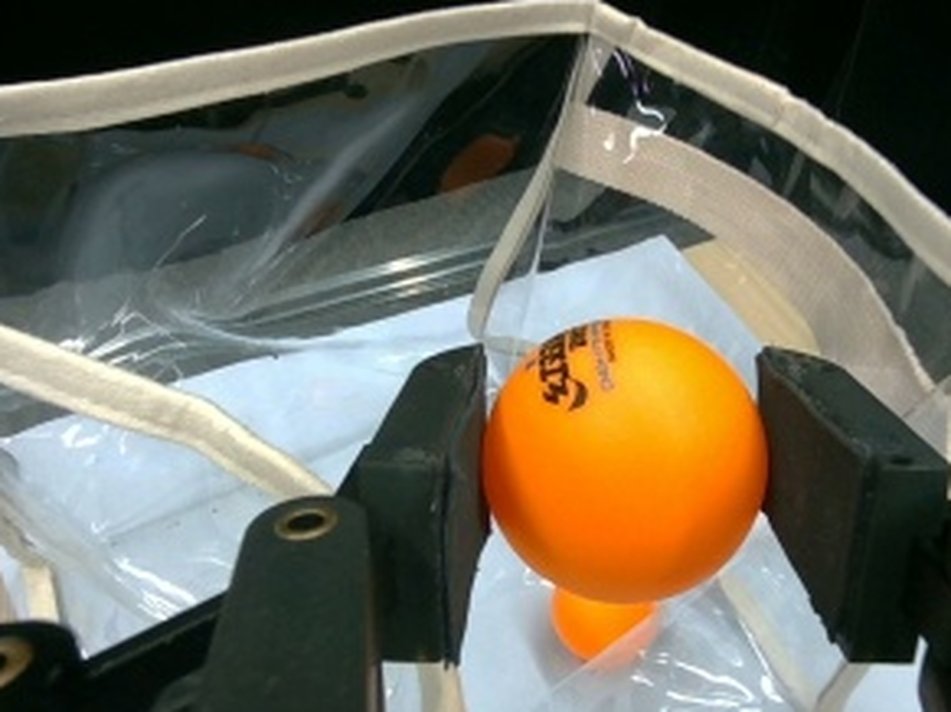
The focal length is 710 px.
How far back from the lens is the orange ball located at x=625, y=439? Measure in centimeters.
8.6cm

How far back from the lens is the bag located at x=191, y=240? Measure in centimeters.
20.6cm

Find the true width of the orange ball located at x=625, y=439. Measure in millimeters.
36mm

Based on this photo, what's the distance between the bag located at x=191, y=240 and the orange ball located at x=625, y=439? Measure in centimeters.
17.3cm

